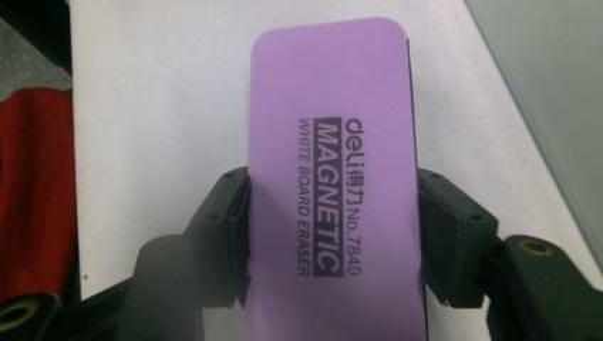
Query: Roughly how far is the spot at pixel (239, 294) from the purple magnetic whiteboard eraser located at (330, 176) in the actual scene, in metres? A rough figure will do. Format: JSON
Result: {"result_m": 0.04}
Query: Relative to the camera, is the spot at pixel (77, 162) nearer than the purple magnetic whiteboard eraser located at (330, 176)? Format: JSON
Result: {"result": false}
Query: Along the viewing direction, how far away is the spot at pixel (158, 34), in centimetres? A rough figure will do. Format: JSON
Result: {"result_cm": 15}
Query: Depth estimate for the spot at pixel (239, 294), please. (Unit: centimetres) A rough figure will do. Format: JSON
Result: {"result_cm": 8}
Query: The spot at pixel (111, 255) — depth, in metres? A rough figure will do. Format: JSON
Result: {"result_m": 0.13}
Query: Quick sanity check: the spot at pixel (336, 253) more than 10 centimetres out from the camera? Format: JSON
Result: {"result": false}
